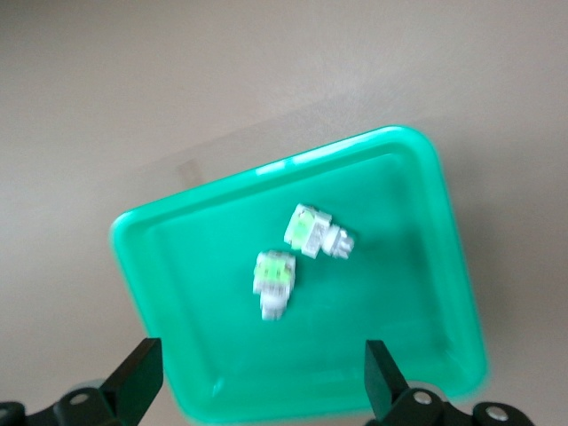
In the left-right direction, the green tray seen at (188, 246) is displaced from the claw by 4.0 in left.
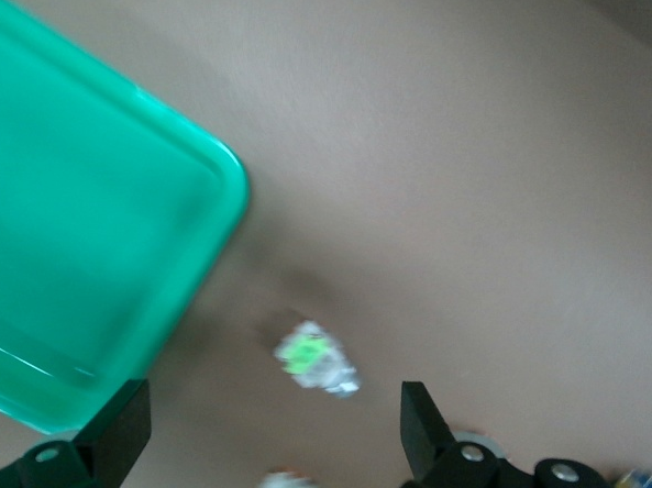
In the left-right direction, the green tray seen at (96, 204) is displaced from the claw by 6.0 in left.
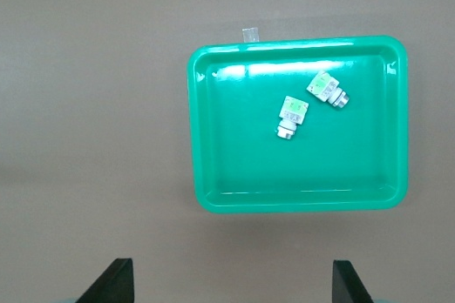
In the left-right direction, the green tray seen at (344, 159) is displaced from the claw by 6.1 in right.
